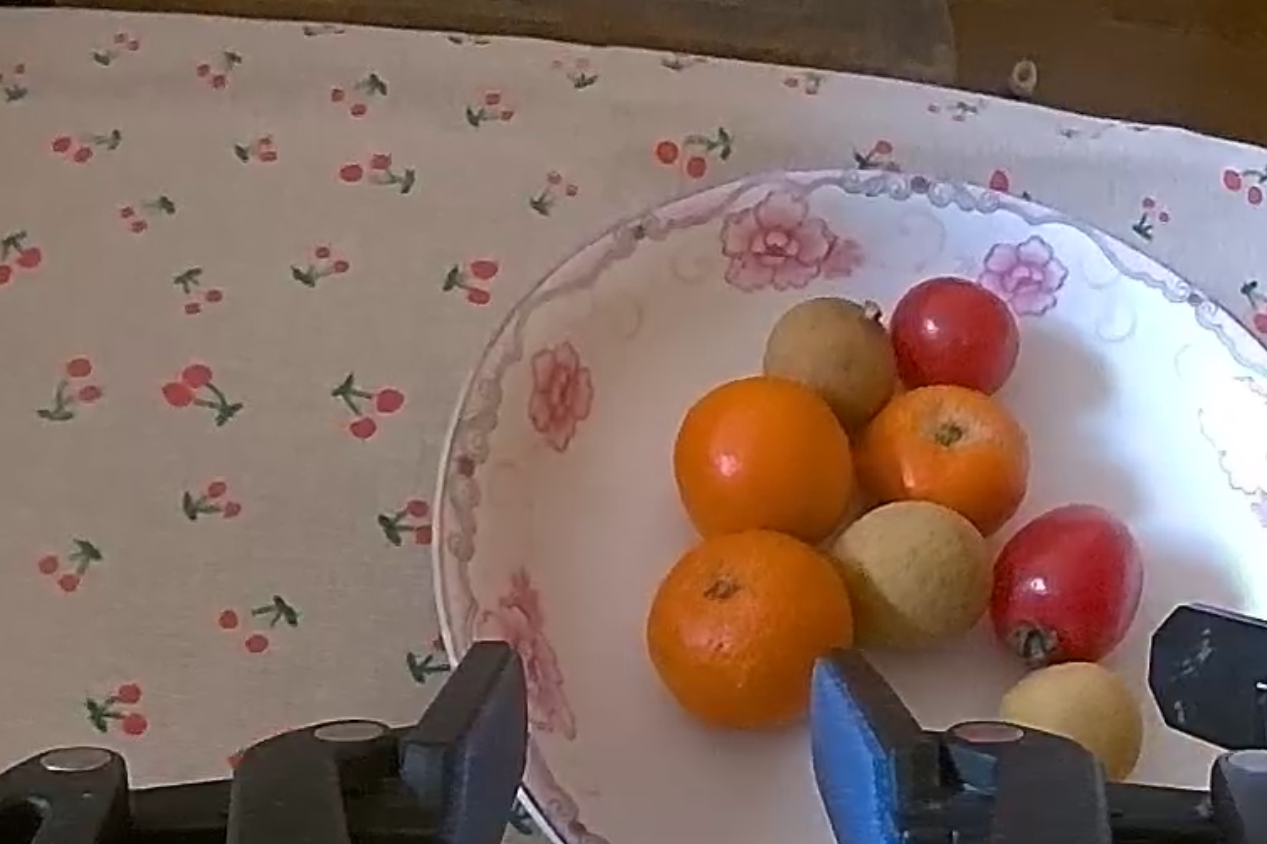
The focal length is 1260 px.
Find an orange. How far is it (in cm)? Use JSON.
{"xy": [741, 619], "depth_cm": 20.2}
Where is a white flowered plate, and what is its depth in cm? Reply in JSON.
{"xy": [1151, 407], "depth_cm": 26.7}
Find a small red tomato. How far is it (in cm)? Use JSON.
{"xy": [1067, 582], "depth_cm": 21.7}
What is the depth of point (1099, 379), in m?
0.27
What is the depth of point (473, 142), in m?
0.32
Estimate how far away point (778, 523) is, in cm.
22.5
